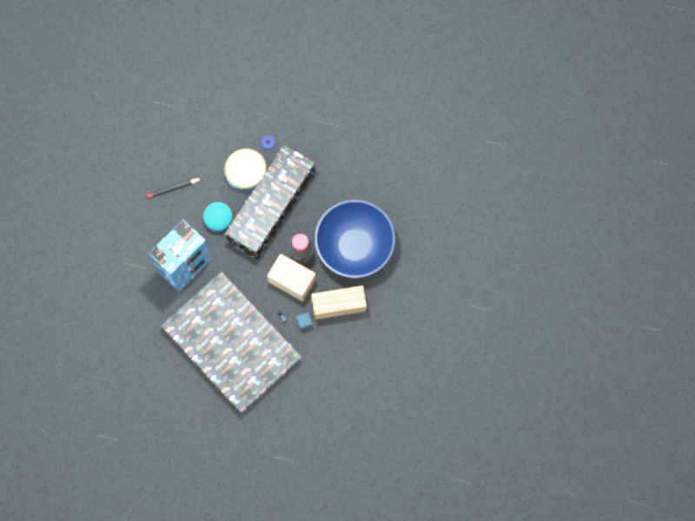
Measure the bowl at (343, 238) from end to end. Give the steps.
Physical span ≈ 15.6 cm
Edges: (315, 238), (393, 238)
Apparent span = 393 - 315 = 78 px
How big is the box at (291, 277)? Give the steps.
Physical span ≈ 8.4 cm
Edges: (273, 267), (310, 288)
Apparent span = √((310 - 273)² + (288 - 267)²) = 43 px
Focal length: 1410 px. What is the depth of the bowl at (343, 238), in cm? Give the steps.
Distance from the camera = focal length · physical span / apparent span = 1410 · 15.6 / 78 = 282.0 cm
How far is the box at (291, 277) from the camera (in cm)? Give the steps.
Distance from the camera = focal length · physical span / apparent span = 1410 · 8.4 / 43 = 275.4 cm
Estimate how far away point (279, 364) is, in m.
2.761
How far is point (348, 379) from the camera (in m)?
2.782
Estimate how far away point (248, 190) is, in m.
2.852
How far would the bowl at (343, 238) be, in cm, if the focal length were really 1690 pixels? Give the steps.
Distance from the camera = focal length · physical span / apparent span = 1690 · 15.6 / 78 = 338.0 cm
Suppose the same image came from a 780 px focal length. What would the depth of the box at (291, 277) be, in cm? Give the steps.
Distance from the camera = focal length · physical span / apparent span = 780 · 8.4 / 43 = 152.4 cm
